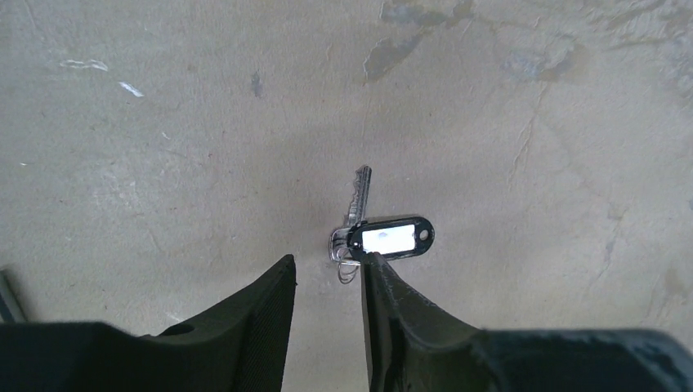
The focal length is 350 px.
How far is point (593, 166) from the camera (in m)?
0.211
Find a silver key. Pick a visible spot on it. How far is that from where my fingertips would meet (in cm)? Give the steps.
Where the fingertips would meet: at (333, 256), depth ≈ 14.8 cm
Silver key: at (362, 184), depth ≈ 18.3 cm
Forward = object depth − fingertip depth = 18.3 − 14.8 = 3.5 cm
Right of the fingertips ≈ 1.3 cm
Down from the fingertips ≈ -3.2 cm
Straight-line distance = √(forward² + right² + down²) = √(3.5² + 1.3² + (-3.2)²) = 4.9 cm
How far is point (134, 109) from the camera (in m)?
0.154
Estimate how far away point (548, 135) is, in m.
0.200
